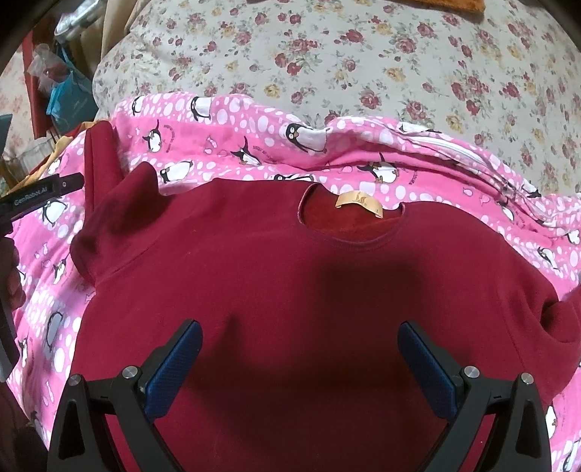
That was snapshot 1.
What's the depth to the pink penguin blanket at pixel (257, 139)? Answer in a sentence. The camera sees the pink penguin blanket at pixel (257, 139) at a depth of 11.6 in.
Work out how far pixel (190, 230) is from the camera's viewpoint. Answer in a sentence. The camera is separated from pixel (190, 230) by 8.1 in.
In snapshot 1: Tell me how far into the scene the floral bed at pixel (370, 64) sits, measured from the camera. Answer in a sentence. The distance from the camera to the floral bed at pixel (370, 64) is 9.5 in.
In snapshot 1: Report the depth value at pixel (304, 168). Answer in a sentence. In camera coordinates, pixel (304, 168) has a depth of 11.7 in.
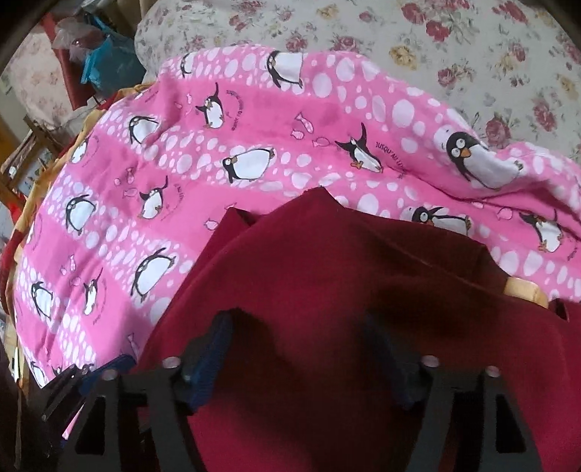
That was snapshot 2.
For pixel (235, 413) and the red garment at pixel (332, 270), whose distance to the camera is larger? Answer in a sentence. Given pixel (235, 413) and the red garment at pixel (332, 270), the farther one from the lens is the red garment at pixel (332, 270).
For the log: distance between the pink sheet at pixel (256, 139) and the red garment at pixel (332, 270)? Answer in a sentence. The distance from the pink sheet at pixel (256, 139) to the red garment at pixel (332, 270) is 7.3 in.
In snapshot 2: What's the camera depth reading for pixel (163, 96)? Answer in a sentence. The distance between the lens and pixel (163, 96) is 10.2 in.
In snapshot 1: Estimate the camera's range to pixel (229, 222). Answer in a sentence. Measured from the camera, pixel (229, 222) is 8.5 in away.
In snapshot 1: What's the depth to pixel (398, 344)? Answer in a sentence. The estimated depth of pixel (398, 344) from the camera is 4.0 in.
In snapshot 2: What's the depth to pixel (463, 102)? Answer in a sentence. Pixel (463, 102) is at a depth of 5.0 in.
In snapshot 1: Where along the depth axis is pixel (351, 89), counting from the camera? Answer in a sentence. The camera sees pixel (351, 89) at a depth of 10.3 in.
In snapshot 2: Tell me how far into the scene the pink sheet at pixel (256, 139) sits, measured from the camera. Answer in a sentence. Looking through the camera, the pink sheet at pixel (256, 139) is about 9.3 in away.
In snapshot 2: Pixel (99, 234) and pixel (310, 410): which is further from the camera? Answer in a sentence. In terms of distance to the camera, between pixel (99, 234) and pixel (310, 410) the larger belongs to pixel (99, 234).
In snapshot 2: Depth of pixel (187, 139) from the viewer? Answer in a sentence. Pixel (187, 139) is at a depth of 9.9 in.
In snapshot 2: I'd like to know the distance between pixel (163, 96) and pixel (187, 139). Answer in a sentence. Measured point to point, pixel (163, 96) and pixel (187, 139) are 4.1 in apart.
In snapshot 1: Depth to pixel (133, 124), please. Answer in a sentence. From the lens, pixel (133, 124) is about 13.6 in away.
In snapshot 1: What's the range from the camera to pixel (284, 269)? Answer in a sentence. The depth of pixel (284, 269) is 6.4 in.
